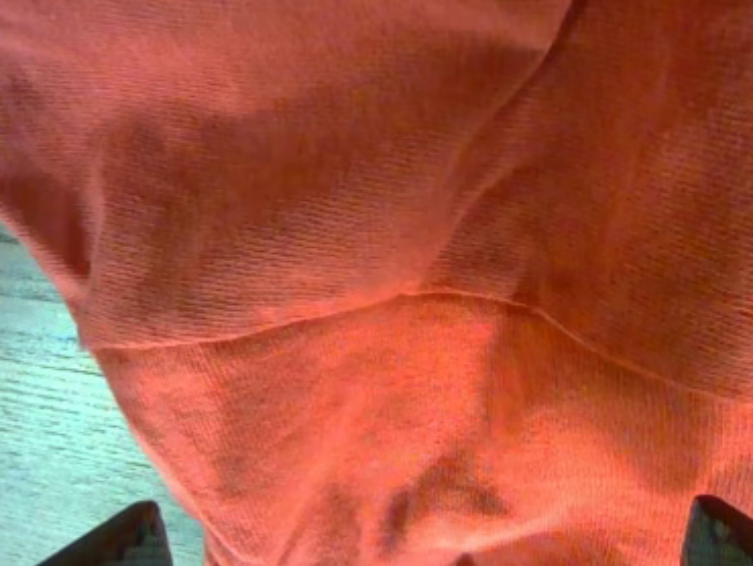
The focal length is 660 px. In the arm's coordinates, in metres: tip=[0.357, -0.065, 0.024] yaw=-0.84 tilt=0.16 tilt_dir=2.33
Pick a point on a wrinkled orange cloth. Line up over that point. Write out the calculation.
Wrinkled orange cloth: at (548, 231)
Where the gripper would land: (449, 428)
Error right in the picture ≈ 0.015 m
Error up in the picture ≈ 0.038 m
Picture right, in the arm's axes = (cos(yaw), sin(yaw)) = (cos(-0.84), sin(-0.84)) = (0.667, -0.745)
Picture up, in the arm's axes = (-sin(yaw), cos(yaw)) = (0.745, 0.667)
Move = error right × picture right + error up × picture up = 0.015 × (0.667, -0.745) + 0.038 × (0.745, 0.667) = (0.038, 0.014) m
New position = tip + move = (0.357, -0.065) + (0.038, 0.014) = (0.395, -0.051) m
Distance to move = √(0.038² + 0.014²) = 0.040 m
Lined up before the move (within 0.02 m)? 0.040 ≥ 0.02, so no
